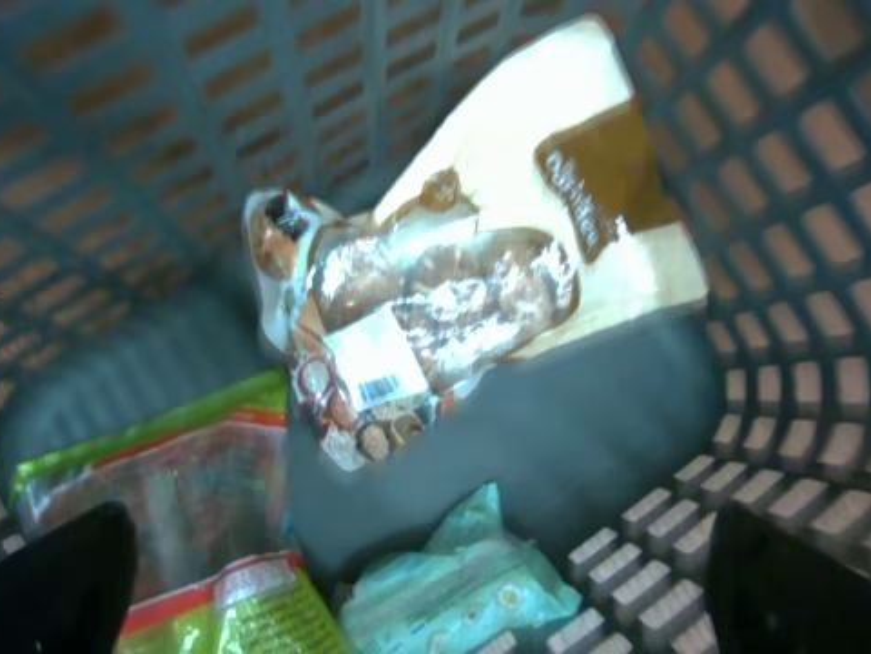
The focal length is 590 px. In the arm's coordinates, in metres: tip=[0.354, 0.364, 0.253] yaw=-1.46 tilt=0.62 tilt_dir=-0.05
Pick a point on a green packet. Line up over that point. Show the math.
Green packet: pixel (254, 611)
Where the gripper would land: (361, 456)
Error right in the picture ≈ -0.047 m
Error up in the picture ≈ -0.065 m
Picture right, in the arm's axes = (cos(yaw), sin(yaw)) = (cos(-1.46), sin(-1.46)) = (0.111, -0.994)
Picture up, in the arm's axes = (-sin(yaw), cos(yaw)) = (0.994, 0.111)
Move = error right · picture right + error up · picture up = -0.047 · (0.111, -0.994) + (-0.065) · (0.994, 0.111) = (-0.070, 0.040) m
New position = tip + move = (0.354, 0.364) + (-0.070, 0.040) = (0.284, 0.404) m
Length of the move = √((-0.070)² + 0.040²) = 0.081 m
Lined up already (within 0.02 m)? 0.081 ≥ 0.02, so no
